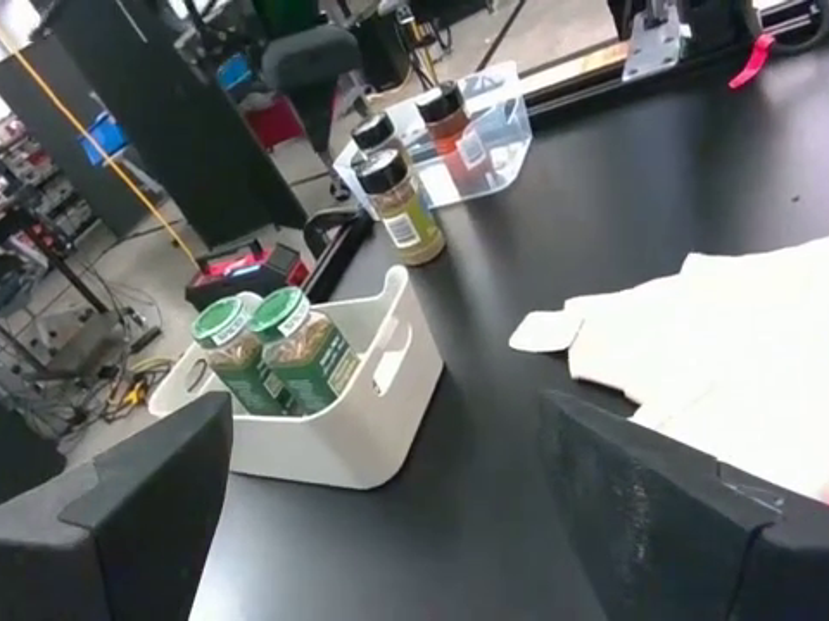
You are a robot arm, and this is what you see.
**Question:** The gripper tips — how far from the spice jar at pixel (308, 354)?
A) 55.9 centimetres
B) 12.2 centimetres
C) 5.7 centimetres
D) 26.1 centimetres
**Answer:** D) 26.1 centimetres

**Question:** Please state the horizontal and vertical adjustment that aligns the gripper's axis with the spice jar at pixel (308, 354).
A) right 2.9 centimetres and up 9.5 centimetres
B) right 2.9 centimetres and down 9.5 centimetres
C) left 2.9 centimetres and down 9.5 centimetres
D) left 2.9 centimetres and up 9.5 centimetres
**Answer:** C) left 2.9 centimetres and down 9.5 centimetres

